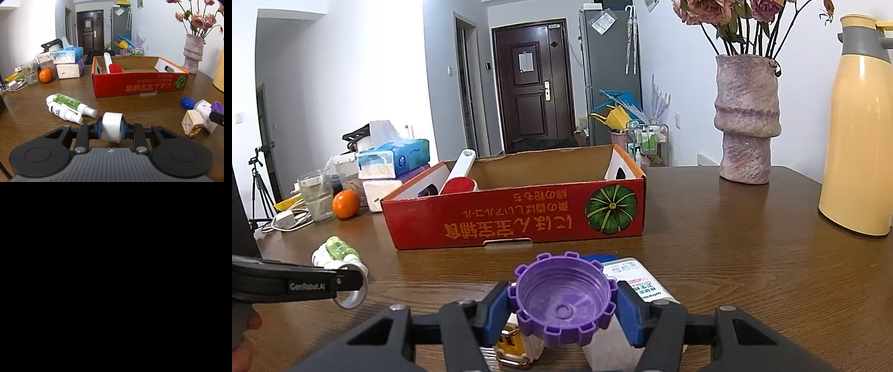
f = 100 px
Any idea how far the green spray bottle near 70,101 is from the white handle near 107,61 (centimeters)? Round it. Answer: around 24 cm
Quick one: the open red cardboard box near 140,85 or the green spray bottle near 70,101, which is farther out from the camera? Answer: the open red cardboard box
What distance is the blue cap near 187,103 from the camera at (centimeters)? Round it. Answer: around 24 cm
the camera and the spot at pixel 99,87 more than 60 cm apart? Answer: no
